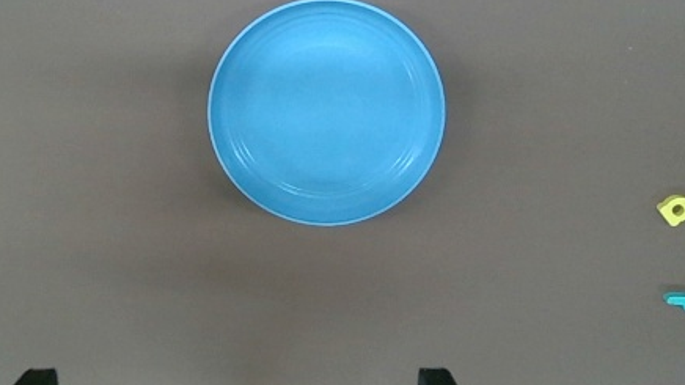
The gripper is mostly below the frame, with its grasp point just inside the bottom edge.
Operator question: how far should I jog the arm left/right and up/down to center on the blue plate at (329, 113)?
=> Adjust 0.054 m right and 0.062 m up.
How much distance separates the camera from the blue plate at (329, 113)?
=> Depth: 0.528 m.
